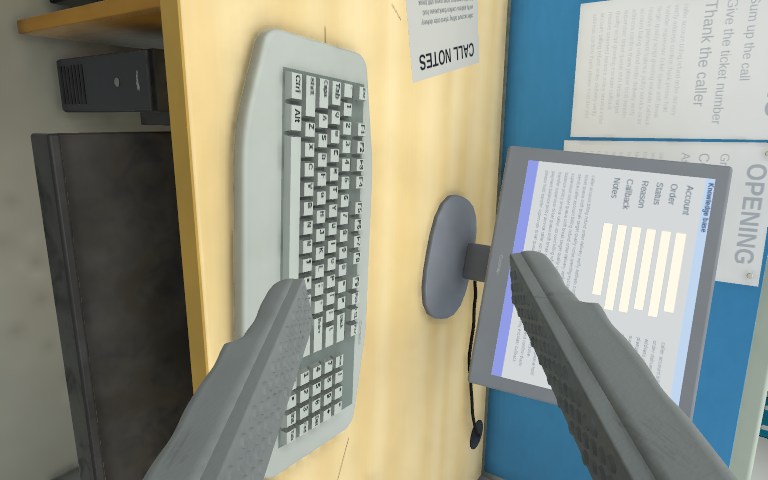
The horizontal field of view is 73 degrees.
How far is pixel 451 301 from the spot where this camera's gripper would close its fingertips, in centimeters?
68.1

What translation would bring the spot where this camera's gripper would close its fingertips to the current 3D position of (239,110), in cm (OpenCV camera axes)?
(-13.3, -12.8, 28.1)

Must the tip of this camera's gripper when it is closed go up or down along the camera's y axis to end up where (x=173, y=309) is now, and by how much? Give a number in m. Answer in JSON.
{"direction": "down", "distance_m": 0.057}

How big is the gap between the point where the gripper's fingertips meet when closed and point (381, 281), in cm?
51.5

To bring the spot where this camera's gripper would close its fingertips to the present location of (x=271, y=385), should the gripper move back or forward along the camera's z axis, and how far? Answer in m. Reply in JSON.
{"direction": "back", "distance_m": 0.048}

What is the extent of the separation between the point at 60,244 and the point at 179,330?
15.8 cm

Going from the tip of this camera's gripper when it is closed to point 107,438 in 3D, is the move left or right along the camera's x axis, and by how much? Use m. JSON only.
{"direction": "left", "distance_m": 0.276}

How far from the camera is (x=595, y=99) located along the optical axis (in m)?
0.848

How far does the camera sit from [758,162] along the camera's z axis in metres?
0.741

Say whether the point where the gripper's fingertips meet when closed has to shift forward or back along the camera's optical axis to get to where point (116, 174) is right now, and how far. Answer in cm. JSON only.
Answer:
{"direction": "forward", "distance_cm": 30.8}

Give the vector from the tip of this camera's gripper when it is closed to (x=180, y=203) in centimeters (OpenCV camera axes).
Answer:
(-18.1, -4.7, 27.2)

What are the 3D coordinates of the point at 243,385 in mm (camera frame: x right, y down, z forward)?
(-31, 32, 113)

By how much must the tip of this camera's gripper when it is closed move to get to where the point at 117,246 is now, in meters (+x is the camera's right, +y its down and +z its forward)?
(-0.258, -0.010, 0.318)

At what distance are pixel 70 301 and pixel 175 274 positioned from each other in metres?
0.108

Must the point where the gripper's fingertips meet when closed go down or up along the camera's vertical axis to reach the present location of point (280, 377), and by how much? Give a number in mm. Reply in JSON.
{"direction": "down", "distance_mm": 18}

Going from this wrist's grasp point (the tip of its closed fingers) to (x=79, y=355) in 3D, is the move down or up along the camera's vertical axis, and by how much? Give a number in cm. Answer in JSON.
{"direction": "down", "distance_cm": 8.7}

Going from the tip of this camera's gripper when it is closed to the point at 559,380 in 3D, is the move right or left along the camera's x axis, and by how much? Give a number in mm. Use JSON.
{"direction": "right", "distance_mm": 31}

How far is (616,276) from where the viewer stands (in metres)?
0.679

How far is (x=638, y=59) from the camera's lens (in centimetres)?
80.3

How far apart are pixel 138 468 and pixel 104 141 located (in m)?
0.332
